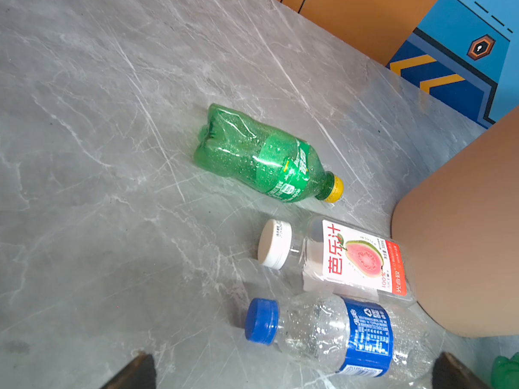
> Going sideways from the left border of the picture to the green bottle @ (246, 150), would the path cross the yellow cap @ (335, 195)'s horizontal position?
no
> Should the photographer's focus distance for the blue cap @ (264, 310) be set nearer or farther compared with that for the yellow cap @ (335, 195)?
nearer
> Suppose the blue cap @ (264, 310) and the yellow cap @ (335, 195) traded spots. Would the blue cap @ (264, 310) then be farther from the camera than the yellow cap @ (335, 195)?
yes
> With the camera turned upside down around its lens axis, which side of the yellow cap @ (335, 195) would the green bottle @ (246, 150) be on, left or right?
right
